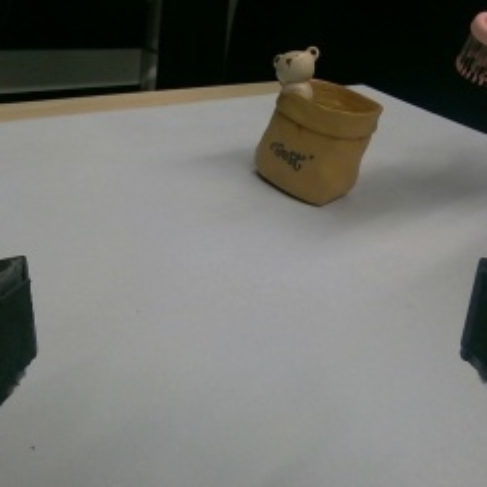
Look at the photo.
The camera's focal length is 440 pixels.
<question>Could you estimate how far the tan pouch at column 321, row 128 is from the camera, in mm?</question>
<answer>Maybe 316 mm.</answer>
<question>What's the grasp width for the tan pouch at column 321, row 128, in mm?</question>
<answer>About 75 mm across.</answer>
